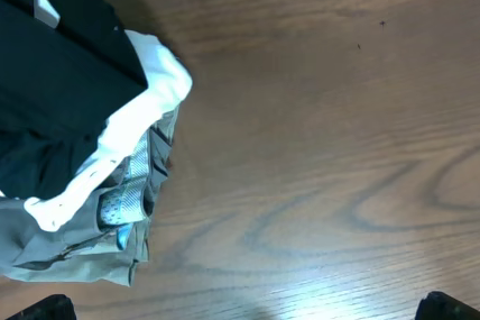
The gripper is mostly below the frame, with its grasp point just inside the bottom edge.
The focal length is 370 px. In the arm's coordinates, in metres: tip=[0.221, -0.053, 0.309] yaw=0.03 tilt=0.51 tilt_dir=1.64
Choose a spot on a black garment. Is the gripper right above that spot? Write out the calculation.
Black garment: pixel (6, 87)
Where the gripper would land: (252, 227)
Offset right in the picture ≈ -0.175 m
Offset up in the picture ≈ 0.109 m
Picture right, in the arm's axes = (cos(yaw), sin(yaw)) = (cos(0.03), sin(0.03)) = (1.000, 0.030)
Picture up, in the arm's axes = (-sin(yaw), cos(yaw)) = (-0.030, 1.000)
Move = offset right × picture right + offset up × picture up = -0.175 × (1.000, 0.030) + 0.109 × (-0.030, 1.000) = (-0.178, 0.104) m
New position = tip + move = (0.221, -0.053) + (-0.178, 0.104) = (0.043, 0.051) m
Distance to move = √((-0.178)² + 0.104²) = 0.206 m
Lined up (within 0.02 m)? 0.206 ≥ 0.02, so no
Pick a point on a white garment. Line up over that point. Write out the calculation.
White garment: pixel (130, 120)
Where the gripper would land: (252, 227)
Offset right in the picture ≈ -0.118 m
Offset up in the picture ≈ 0.107 m
Picture right, in the arm's axes = (cos(yaw), sin(yaw)) = (cos(0.03), sin(0.03)) = (1.000, 0.030)
Picture up, in the arm's axes = (-sin(yaw), cos(yaw)) = (-0.030, 1.000)
Move = offset right × picture right + offset up × picture up = -0.118 × (1.000, 0.030) + 0.107 × (-0.030, 1.000) = (-0.121, 0.103) m
New position = tip + move = (0.221, -0.053) + (-0.121, 0.103) = (0.100, 0.050) m
Distance to move = √((-0.121)² + 0.103²) = 0.159 m
Already lined up (within 0.02 m)? 0.159 ≥ 0.02, so no
